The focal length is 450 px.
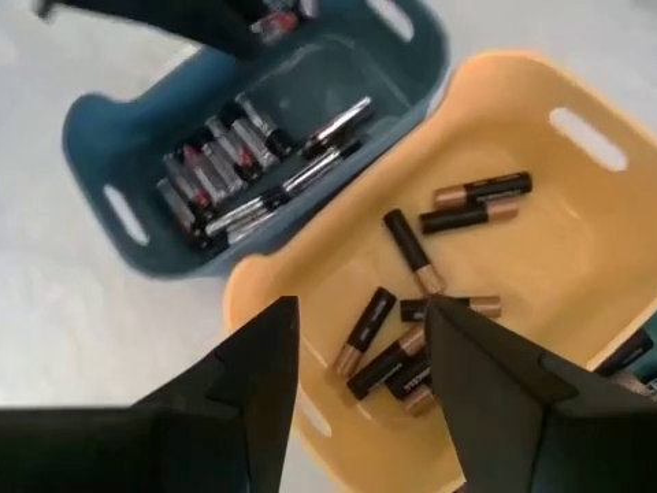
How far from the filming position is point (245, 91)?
23.8cm

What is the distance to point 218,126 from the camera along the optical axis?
0.236 meters

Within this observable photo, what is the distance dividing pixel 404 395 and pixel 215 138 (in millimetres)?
159

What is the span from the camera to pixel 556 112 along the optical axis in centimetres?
17.3

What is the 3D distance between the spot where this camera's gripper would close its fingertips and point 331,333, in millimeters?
102

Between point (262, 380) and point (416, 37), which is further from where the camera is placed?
point (416, 37)

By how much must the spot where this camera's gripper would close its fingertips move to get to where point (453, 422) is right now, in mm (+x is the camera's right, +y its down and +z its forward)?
(16, 17, -20)

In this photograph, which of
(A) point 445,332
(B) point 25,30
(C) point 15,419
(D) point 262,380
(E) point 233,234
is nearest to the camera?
(C) point 15,419

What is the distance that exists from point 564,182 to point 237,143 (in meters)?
0.158

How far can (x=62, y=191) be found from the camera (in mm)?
256

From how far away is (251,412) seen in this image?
6.4 cm

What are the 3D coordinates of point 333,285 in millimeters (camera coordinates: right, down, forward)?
(2, 19, 212)

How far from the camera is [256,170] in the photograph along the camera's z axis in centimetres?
22.8

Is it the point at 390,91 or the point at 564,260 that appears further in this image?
the point at 390,91

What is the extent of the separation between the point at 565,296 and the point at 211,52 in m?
0.199

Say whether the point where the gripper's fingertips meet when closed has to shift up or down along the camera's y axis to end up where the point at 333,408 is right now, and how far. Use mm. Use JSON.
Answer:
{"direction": "down", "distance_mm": 53}

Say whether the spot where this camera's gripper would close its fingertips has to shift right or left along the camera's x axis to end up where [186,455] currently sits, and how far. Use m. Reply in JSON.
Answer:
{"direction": "left", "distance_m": 0.022}

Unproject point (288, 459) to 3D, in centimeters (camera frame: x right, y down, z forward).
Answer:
(-1.9, 9.7, 20.3)

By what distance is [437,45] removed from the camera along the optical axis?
0.173m

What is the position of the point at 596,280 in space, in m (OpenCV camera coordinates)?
(0.112, 0.014, 0.186)

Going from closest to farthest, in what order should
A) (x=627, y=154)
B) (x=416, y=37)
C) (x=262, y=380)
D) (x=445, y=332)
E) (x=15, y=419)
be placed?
(x=15, y=419) < (x=262, y=380) < (x=445, y=332) < (x=627, y=154) < (x=416, y=37)

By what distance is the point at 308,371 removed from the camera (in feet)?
0.661

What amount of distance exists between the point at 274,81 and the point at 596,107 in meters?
0.155

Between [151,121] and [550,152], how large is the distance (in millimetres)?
190

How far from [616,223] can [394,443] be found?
128 millimetres

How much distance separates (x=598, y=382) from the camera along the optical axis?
0.211 feet

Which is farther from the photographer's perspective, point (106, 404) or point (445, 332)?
point (106, 404)
